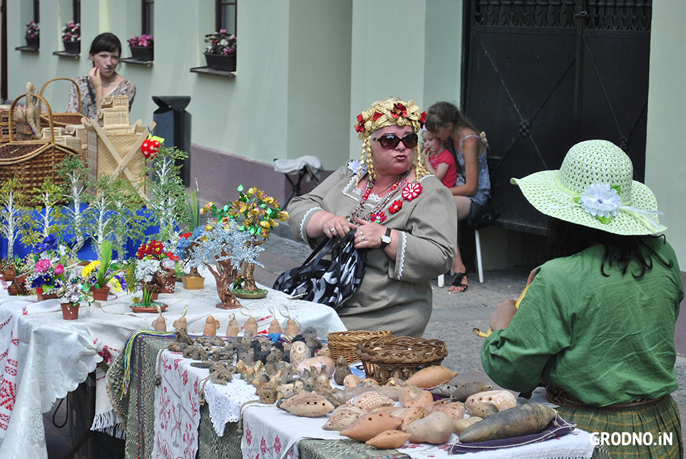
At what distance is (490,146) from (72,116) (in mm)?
3443

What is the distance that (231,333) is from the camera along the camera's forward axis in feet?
11.2

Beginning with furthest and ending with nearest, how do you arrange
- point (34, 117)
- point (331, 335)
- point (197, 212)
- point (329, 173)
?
1. point (329, 173)
2. point (34, 117)
3. point (197, 212)
4. point (331, 335)

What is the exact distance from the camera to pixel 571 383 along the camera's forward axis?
2430 mm

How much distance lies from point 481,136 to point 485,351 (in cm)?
476

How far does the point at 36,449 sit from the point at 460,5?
5384 mm

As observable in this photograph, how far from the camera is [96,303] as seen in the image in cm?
371

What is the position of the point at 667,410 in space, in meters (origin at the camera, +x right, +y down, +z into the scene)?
(0.94, 0.52, 2.53)

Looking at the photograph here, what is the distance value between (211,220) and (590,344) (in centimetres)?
189

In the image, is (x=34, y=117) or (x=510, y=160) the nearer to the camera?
(x=34, y=117)

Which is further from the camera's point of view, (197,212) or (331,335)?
(197,212)

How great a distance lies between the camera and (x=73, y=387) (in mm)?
3365

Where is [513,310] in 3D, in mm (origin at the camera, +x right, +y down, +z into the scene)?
(513, 243, 2633)

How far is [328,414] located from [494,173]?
5.22 metres

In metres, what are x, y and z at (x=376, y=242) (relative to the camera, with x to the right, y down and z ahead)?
(0.14, 0.05, 3.57)

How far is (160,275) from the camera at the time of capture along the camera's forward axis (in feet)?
12.3

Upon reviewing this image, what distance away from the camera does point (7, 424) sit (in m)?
3.41

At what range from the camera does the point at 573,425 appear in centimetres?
228

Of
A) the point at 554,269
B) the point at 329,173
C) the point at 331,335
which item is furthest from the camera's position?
the point at 329,173

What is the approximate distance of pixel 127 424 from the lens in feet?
11.0

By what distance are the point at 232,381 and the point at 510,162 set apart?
4949mm

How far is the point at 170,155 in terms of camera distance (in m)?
4.57

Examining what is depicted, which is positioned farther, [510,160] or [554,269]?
[510,160]
